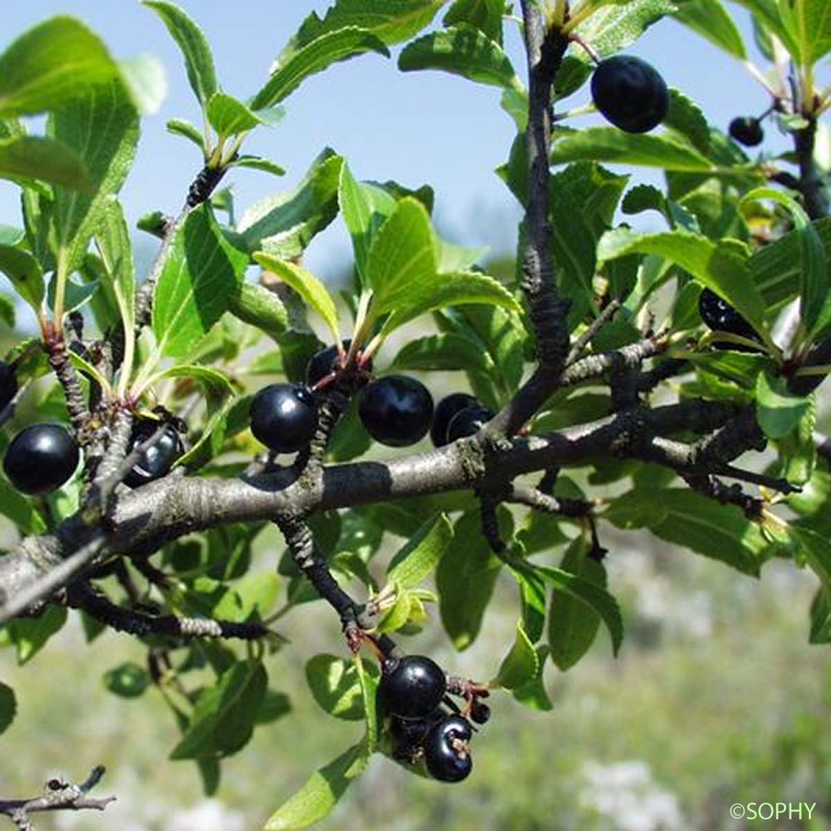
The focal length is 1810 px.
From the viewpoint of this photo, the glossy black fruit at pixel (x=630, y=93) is 18 cm away.
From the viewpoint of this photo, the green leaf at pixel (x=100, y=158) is 17 cm away.
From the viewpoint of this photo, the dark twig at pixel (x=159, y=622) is 20 cm away.
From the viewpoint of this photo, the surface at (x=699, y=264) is 17 cm away.
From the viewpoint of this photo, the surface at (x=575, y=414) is 21 cm away.
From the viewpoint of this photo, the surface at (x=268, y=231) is 19 cm away.
